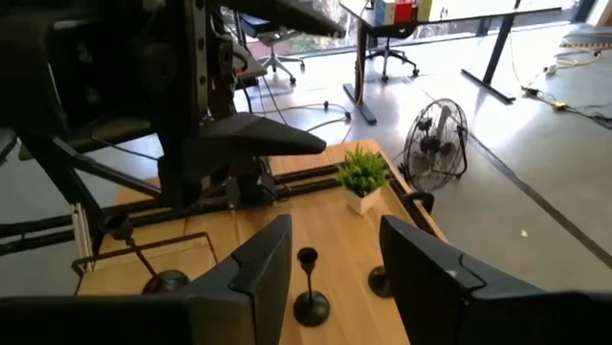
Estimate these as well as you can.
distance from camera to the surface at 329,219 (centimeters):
76.1
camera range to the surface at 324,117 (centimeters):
279.6
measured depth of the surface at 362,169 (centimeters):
69.4
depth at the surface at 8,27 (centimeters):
11.3
